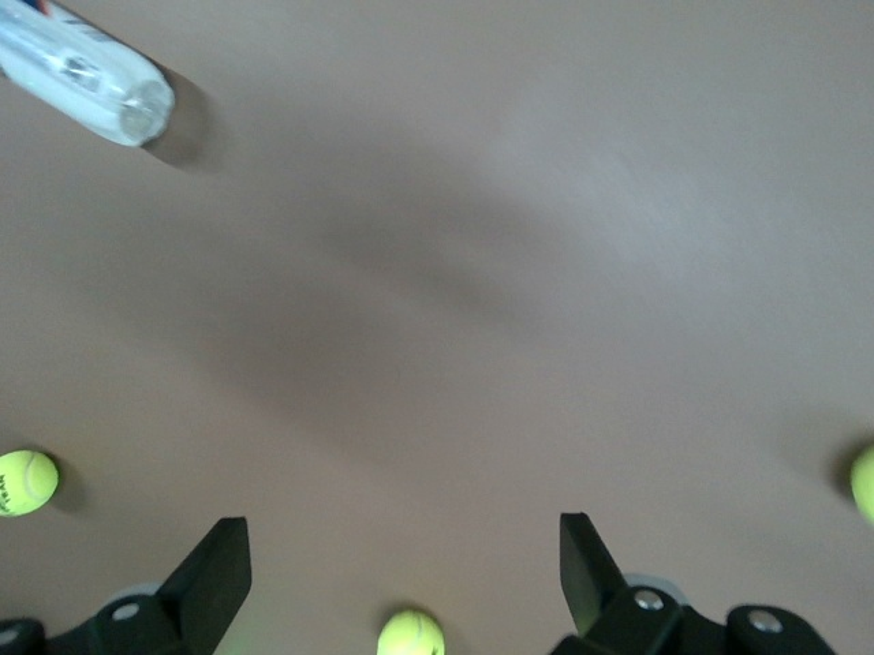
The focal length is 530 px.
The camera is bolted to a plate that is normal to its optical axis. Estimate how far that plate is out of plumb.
~72°
